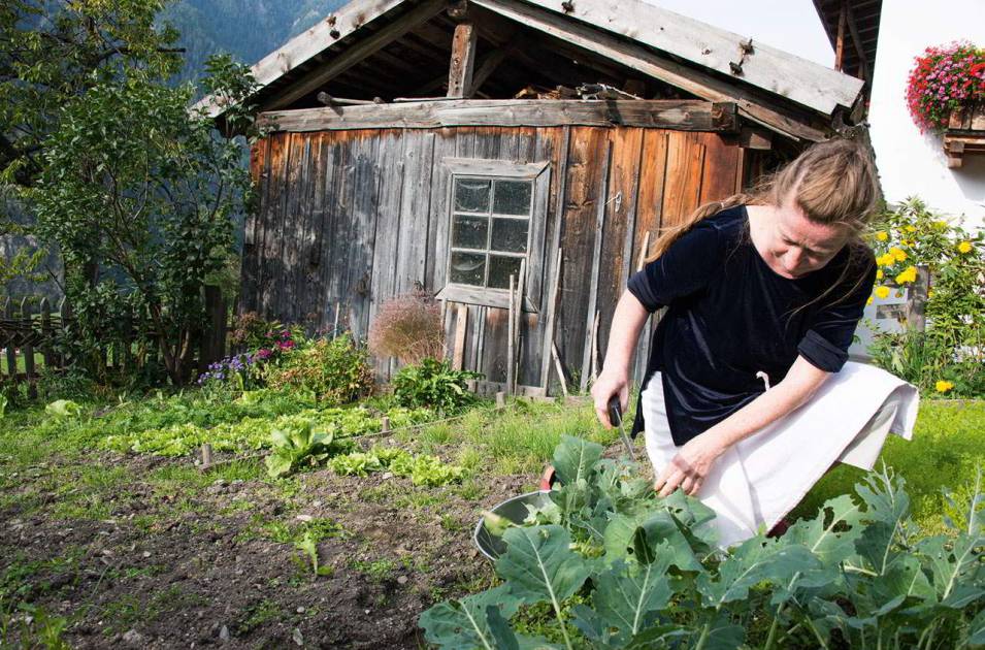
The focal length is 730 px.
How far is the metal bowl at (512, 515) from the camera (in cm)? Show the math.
Edges: (547, 492), (486, 558)
Actual size ~ 32.2 cm
Size in the image = sqrt((547 - 486)**2 + (558 - 492)**2) = 90 px
Depth = focal length * actual size / size in the image = 730 * 32.2 / 90 = 261.2 cm
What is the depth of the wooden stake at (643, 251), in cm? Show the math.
Edges: (648, 231), (639, 270)
Actual size ~ 34.7 cm
Size in the image = sqrt((648 - 639)**2 + (270 - 231)**2) = 40 px
Depth = focal length * actual size / size in the image = 730 * 34.7 / 40 = 633.3 cm
